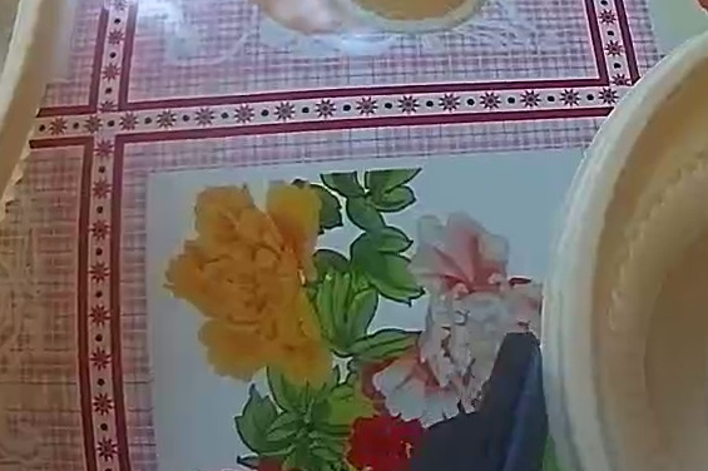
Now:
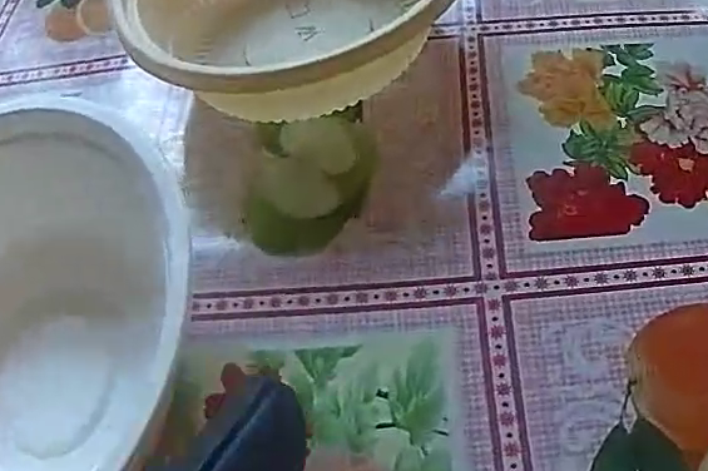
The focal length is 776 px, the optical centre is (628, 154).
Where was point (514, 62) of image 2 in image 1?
[165, 205]
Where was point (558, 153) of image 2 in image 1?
[227, 431]
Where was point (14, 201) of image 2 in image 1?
out of view
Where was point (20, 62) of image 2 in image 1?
out of view
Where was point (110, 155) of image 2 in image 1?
out of view
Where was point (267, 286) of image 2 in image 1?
out of view
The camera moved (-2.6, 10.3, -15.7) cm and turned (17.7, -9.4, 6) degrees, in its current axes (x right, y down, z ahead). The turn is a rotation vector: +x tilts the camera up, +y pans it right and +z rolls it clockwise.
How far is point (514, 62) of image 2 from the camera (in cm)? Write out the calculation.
Match in image 1: (165, 205)
Lens distortion: too large to triangulate
Depth by eye ≈ 30.5 cm
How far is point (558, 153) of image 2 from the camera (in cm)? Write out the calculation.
Match in image 1: (227, 431)
Lens distortion: too large to triangulate
Depth by eye ≈ 27.7 cm
